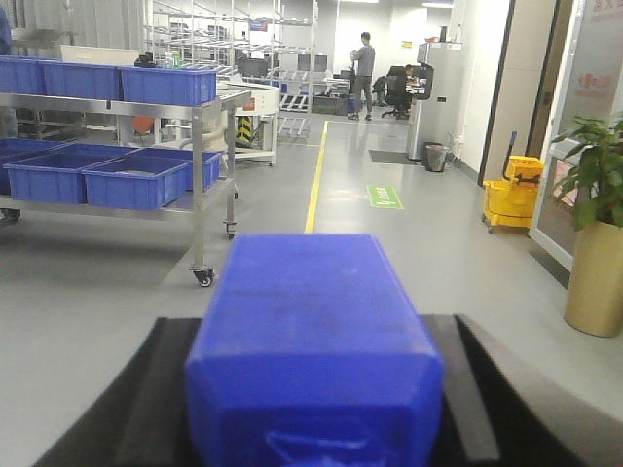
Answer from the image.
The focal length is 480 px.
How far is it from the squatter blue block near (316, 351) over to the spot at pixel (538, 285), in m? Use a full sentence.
The distance from the squatter blue block near (316, 351) to the spot at pixel (538, 285) is 2.73 metres.
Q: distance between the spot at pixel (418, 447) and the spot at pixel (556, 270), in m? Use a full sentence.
A straight line from the spot at pixel (418, 447) to the spot at pixel (556, 270) would be 2.96 metres long.
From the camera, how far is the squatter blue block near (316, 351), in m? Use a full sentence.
In camera coordinates, the squatter blue block near (316, 351) has a depth of 0.07 metres.
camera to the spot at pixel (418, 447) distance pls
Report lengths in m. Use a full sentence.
The estimated depth of the spot at pixel (418, 447) from the camera is 0.07 metres.
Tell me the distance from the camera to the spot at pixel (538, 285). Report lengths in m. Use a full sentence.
The estimated depth of the spot at pixel (538, 285) from the camera is 2.52 metres.
